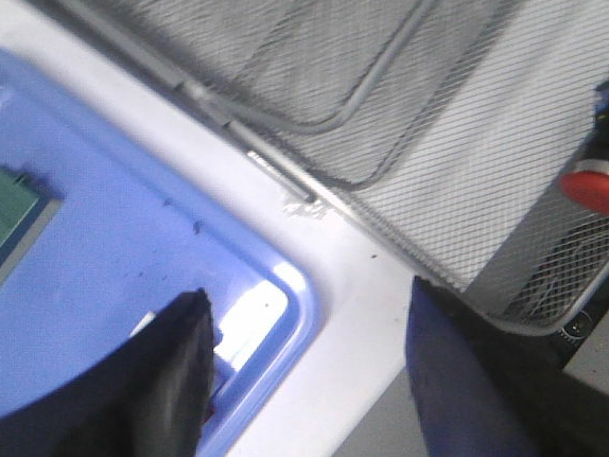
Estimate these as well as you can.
The spot at pixel <155, 189>: less than 18 cm from camera? Answer yes or no.
No.
What's the depth of the spot at pixel <529, 264> in this frame? Use centimetres.
Approximately 35.0 cm.
At what distance from the camera does the spot at pixel <516, 118> appear? Use centimetres.
Approximately 35.6 cm.
how far apart the spot at pixel <537, 111> and the spot at pixel <155, 189>
Use centimetres.
Approximately 27.4 cm.
How far is the spot at pixel <516, 118> located from the spot at pixel <46, 44>? Use centimetres.
Approximately 35.4 cm.
I'd like to know the distance between the spot at pixel <276, 209> and the spot at pixel <79, 182>. Use centimetres.
Approximately 14.9 cm.
Depth to the spot at pixel <46, 44>, please. Use centimetres.
Approximately 40.0 cm.
camera to the spot at pixel <79, 182> distance pls
Use centimetres.
Approximately 39.0 cm.
